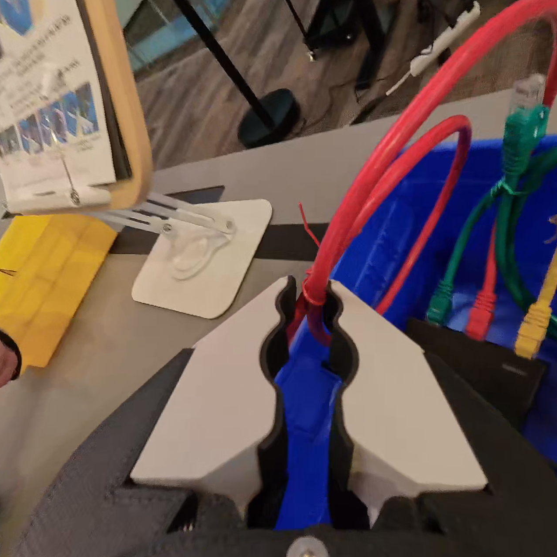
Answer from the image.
Give me the depth of the spot at (225,3).
3525 millimetres
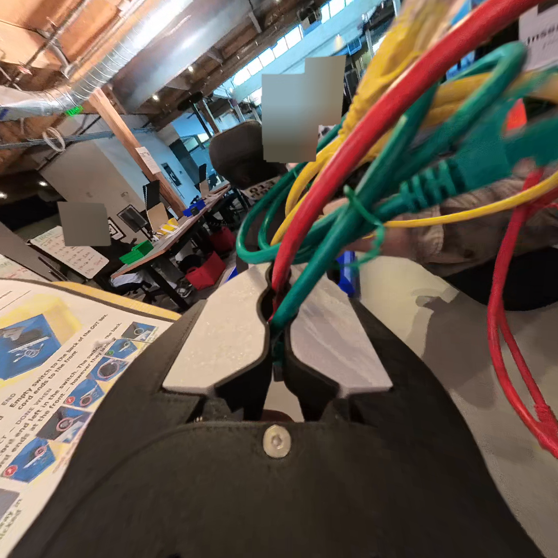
Give me the depth of the spot at (106,46).
2903 millimetres
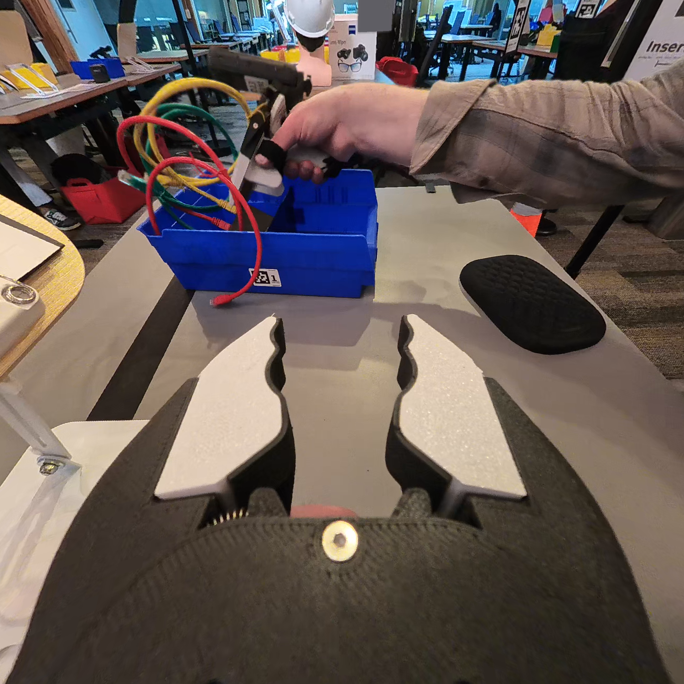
Give me the depth of the spot at (671,126).
262 millimetres
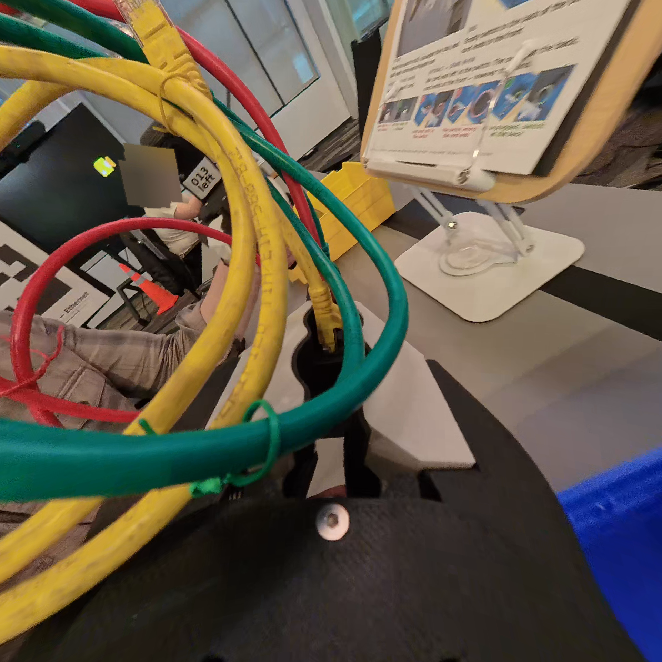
Give me the depth of the spot at (401,102).
347 millimetres
